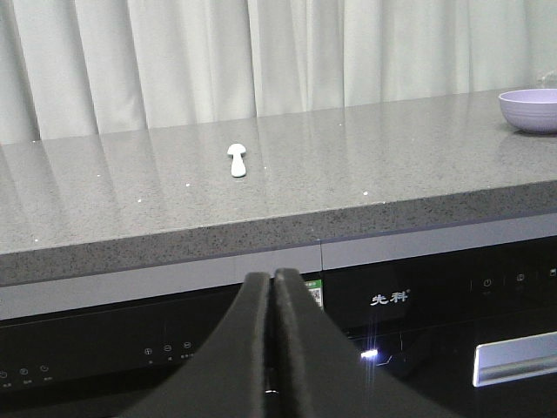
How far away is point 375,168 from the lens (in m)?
0.626

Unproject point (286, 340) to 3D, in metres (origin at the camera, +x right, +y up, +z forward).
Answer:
(0.004, -0.031, 0.091)

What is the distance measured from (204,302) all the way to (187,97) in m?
0.666

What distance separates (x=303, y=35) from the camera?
105.3 cm

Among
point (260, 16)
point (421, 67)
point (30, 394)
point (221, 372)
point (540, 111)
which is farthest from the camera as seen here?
point (421, 67)

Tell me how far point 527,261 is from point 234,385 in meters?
0.624

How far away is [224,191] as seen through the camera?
0.598m

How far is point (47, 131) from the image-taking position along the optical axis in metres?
1.061

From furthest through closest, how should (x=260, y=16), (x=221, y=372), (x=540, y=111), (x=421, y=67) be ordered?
(x=421, y=67) > (x=260, y=16) > (x=540, y=111) > (x=221, y=372)

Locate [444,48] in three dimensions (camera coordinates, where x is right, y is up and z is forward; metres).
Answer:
(0.445, 0.363, 1.102)

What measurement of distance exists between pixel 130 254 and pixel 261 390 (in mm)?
458

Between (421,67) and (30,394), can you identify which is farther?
(421,67)

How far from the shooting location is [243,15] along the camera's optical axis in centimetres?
102.1

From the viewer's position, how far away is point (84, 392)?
0.556m

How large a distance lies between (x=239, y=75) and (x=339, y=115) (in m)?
0.267

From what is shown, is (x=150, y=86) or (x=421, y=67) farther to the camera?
(x=421, y=67)

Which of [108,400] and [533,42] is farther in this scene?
[533,42]

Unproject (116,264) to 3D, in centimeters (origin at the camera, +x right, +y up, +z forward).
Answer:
(-17.4, -8.3, 49.7)

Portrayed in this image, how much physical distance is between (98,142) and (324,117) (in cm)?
51.4

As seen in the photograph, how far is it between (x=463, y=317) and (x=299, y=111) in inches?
26.24

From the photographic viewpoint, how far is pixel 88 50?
100.3cm

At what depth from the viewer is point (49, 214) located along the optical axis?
57.5 cm

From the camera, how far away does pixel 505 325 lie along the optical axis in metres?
0.612
